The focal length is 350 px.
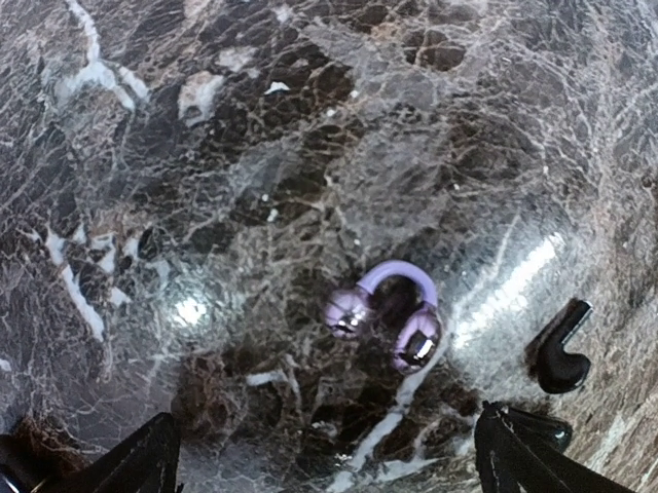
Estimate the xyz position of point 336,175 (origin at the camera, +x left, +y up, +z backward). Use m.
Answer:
(-0.004, 0.019, -0.092)

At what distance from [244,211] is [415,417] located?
0.079 meters

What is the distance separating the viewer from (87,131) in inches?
3.53

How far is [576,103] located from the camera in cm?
9.1

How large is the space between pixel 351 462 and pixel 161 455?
5.7 cm

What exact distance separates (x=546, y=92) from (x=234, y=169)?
0.101 m

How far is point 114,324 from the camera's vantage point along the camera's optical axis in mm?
93

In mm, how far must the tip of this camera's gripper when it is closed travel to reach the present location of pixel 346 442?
9

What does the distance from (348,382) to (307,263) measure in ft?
0.118

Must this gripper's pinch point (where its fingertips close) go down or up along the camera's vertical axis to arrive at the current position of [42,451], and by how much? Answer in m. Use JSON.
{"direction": "down", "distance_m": 0.030}

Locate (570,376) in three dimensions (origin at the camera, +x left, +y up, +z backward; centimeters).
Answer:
(-7.5, -3.9, -8.2)

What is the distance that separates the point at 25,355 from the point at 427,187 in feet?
0.487

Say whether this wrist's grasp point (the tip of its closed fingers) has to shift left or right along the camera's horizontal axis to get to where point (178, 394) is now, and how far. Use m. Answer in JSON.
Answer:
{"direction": "left", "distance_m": 0.046}

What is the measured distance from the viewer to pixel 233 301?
9.3cm

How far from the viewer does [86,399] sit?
3.73 inches

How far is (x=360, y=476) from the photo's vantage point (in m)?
0.097

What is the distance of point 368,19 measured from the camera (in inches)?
3.50

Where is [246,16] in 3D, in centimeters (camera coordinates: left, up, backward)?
(2.2, 6.9, -8.8)

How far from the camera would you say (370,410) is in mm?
96

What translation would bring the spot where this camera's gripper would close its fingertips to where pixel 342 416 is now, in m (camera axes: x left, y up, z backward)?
(-0.004, 0.004, -0.003)

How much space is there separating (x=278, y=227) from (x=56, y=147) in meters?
0.080

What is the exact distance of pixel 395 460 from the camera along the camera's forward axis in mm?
97
